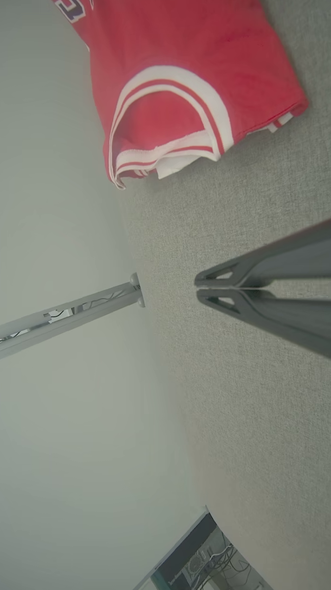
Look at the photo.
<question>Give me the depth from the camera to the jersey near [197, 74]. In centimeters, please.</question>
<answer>16.2</answer>
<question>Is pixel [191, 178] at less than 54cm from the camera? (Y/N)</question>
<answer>Y</answer>
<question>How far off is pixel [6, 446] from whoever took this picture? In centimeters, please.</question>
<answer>61.9</answer>
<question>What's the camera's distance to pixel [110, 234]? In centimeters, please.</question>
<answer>74.2</answer>
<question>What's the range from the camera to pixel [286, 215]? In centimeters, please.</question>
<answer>17.7</answer>
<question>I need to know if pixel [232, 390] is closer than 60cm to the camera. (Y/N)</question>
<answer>Y</answer>
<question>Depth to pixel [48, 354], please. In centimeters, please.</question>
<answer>66.5</answer>
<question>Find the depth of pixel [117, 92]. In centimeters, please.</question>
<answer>21.0</answer>
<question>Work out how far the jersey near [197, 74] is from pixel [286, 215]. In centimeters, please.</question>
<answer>12.2</answer>
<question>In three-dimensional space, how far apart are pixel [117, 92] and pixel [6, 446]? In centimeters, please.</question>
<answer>79.2</answer>
